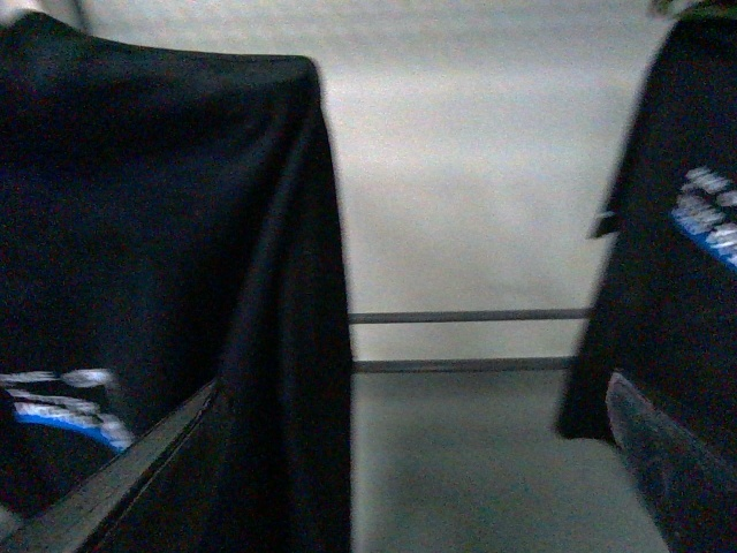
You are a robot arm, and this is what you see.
### Using depth, how far is the surface at x=631, y=396 from the surface at x=204, y=414?
roughly 0.083 m

### If I'm looking through this camera, how far away is the surface at x=118, y=527?
roughly 0.064 m

### Depth reading at the surface at x=204, y=414?
roughly 0.086 m

### Depth estimate for the surface at x=274, y=251, please.
roughly 0.174 m

### Estimate the camera's range to the surface at x=689, y=495.
roughly 0.077 m

### what is distance between the surface at x=274, y=251 and the surface at x=640, y=432
roughly 0.130 m

